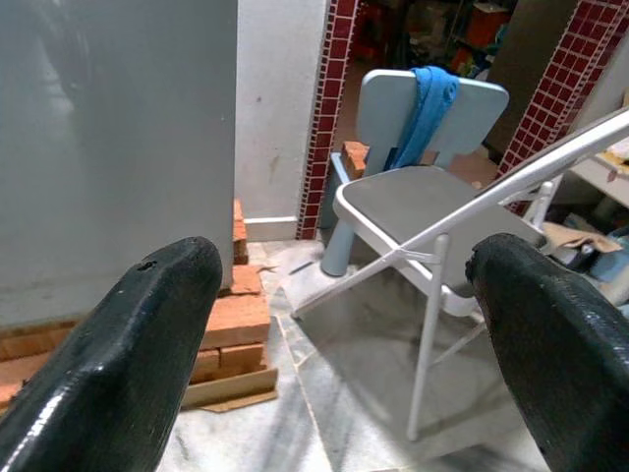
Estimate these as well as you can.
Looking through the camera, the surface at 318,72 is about 102 centimetres away.
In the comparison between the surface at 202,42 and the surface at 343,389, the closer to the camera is the surface at 202,42.
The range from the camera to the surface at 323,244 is 132 centimetres.
